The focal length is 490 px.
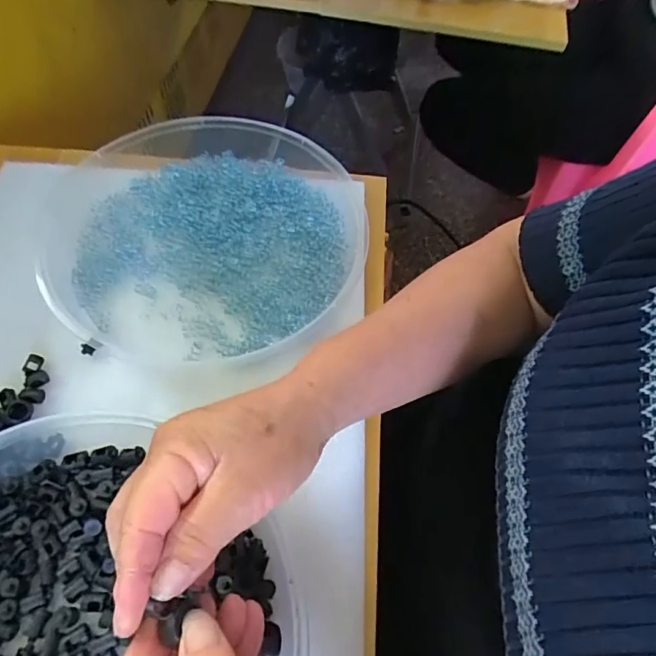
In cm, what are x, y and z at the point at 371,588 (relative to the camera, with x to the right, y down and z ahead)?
(2.8, 16.5, 31.2)

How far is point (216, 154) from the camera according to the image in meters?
0.462

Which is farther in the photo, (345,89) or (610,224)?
(345,89)

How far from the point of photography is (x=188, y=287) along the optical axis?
38.1 cm

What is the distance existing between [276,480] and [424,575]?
226mm

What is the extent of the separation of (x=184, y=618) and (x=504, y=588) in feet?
0.464

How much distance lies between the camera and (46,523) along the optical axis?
0.932ft

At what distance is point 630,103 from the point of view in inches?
43.33

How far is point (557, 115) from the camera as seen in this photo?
3.503 feet

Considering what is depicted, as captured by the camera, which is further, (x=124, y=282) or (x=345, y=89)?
(x=345, y=89)

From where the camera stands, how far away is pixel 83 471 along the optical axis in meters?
0.298

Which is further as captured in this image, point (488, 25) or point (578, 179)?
point (578, 179)

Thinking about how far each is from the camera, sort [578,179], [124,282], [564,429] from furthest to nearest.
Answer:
[578,179] → [124,282] → [564,429]

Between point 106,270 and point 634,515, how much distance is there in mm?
370

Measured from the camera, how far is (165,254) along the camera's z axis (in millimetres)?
398

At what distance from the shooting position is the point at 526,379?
24.3cm

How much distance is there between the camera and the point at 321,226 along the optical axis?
417 mm

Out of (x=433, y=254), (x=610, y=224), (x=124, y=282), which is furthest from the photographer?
(x=433, y=254)

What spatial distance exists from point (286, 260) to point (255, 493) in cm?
22.8

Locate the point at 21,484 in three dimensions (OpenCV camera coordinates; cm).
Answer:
(-18.3, 9.3, 29.3)

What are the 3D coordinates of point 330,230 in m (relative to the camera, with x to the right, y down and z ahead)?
(0.002, -0.083, 0.416)

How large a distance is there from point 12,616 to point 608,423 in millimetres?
307

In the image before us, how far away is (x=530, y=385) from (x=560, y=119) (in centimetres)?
105.3
